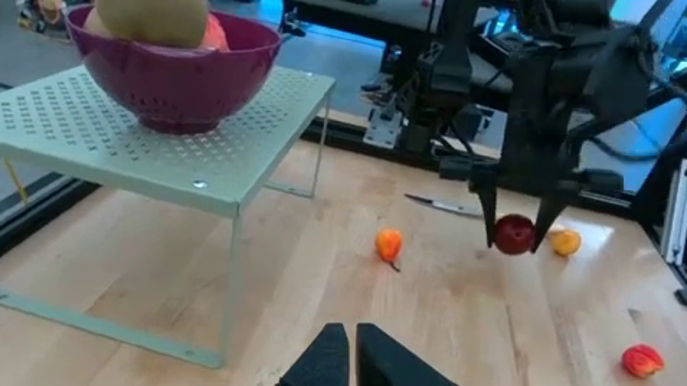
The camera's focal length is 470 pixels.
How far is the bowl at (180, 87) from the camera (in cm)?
31.4
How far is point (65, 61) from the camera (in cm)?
330.7
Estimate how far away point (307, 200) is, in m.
0.61
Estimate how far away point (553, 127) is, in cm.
44.6
